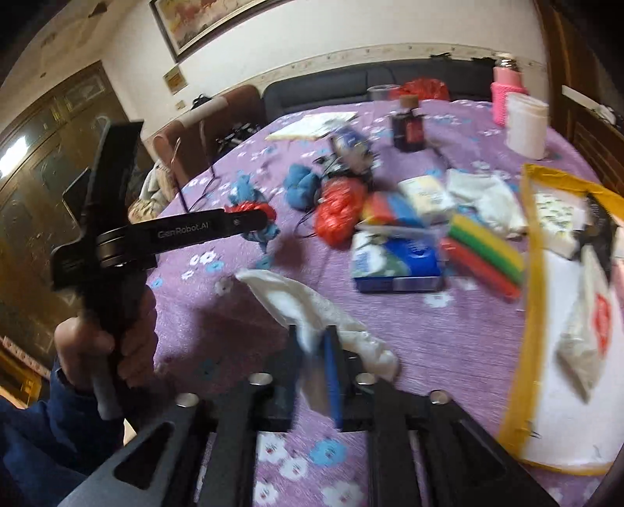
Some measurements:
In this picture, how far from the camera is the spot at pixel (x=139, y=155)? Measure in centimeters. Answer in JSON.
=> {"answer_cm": 237.1}
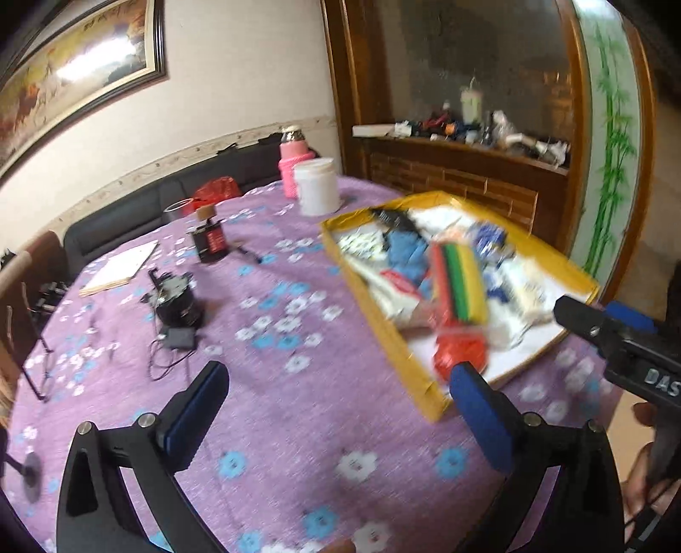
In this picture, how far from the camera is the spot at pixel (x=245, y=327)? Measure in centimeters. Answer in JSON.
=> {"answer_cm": 27.5}
